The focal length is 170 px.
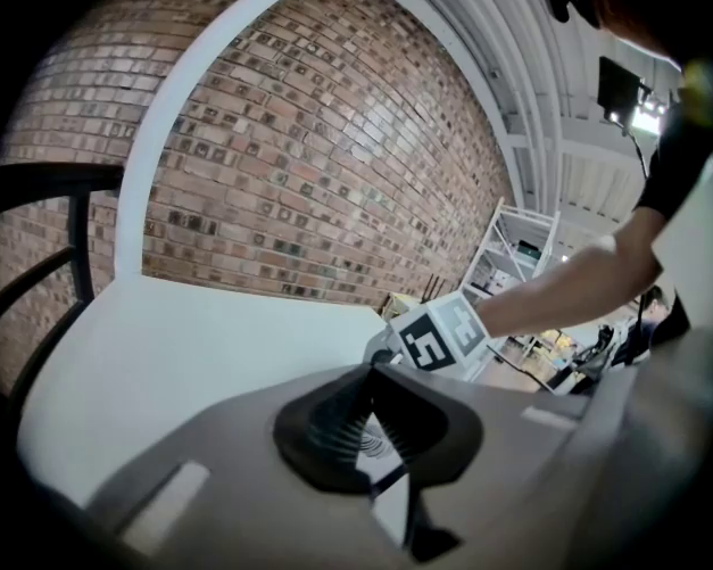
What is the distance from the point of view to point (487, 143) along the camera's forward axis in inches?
43.38

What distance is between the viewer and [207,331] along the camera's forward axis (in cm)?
25.8

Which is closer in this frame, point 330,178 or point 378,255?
point 330,178

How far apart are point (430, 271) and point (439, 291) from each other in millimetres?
387

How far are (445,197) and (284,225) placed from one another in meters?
1.10

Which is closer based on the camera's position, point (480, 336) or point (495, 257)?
point (480, 336)

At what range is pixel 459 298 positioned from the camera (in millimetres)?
168

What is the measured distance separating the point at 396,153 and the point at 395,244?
0.50m

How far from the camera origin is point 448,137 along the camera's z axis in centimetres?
83.5

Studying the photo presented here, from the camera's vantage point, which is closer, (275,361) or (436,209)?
(275,361)

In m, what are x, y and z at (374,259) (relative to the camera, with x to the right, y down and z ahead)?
(0.102, -0.140, 0.943)

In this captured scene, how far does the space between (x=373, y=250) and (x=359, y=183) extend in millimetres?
351

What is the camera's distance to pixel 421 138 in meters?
0.74

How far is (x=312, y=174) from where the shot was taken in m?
0.57

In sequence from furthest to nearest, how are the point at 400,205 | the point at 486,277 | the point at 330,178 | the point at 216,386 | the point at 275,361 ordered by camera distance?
the point at 486,277 > the point at 400,205 > the point at 330,178 > the point at 275,361 > the point at 216,386

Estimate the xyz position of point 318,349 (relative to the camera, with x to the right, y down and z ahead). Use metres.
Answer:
(-0.085, 0.146, 0.369)

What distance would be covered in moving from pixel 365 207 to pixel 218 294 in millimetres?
680

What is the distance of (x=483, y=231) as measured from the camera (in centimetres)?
168.5

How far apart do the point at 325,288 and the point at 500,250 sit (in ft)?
7.30

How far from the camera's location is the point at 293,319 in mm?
430

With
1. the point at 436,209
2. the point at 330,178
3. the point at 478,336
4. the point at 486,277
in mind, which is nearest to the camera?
the point at 478,336

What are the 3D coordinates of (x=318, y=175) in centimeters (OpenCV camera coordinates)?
(-14.8, -42.3, 58.7)

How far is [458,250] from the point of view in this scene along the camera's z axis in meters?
1.49
